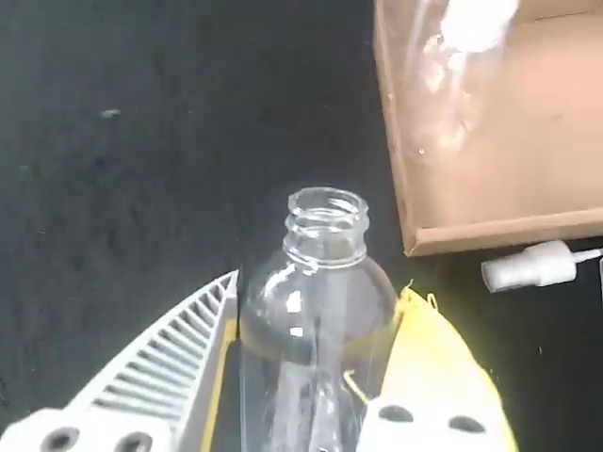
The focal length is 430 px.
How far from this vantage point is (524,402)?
9.01 inches

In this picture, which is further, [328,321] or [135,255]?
[135,255]

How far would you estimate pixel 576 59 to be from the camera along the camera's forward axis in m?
0.277

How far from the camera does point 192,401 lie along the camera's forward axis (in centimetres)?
8.6

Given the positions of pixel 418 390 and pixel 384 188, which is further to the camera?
pixel 384 188

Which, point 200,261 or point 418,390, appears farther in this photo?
point 200,261

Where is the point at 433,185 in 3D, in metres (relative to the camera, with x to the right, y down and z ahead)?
(0.090, -0.021, 0.269)

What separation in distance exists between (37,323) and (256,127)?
199mm

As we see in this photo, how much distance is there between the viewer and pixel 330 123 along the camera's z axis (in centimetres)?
29.4

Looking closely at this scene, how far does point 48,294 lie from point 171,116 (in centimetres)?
15.1

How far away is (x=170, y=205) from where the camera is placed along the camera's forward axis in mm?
297

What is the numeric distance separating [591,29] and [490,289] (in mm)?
188

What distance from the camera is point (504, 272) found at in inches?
9.39

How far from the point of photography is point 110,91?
1.099ft

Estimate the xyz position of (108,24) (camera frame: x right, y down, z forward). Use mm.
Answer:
(-150, -161, 355)

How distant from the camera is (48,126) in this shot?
0.335 m

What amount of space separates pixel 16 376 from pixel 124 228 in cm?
11.7

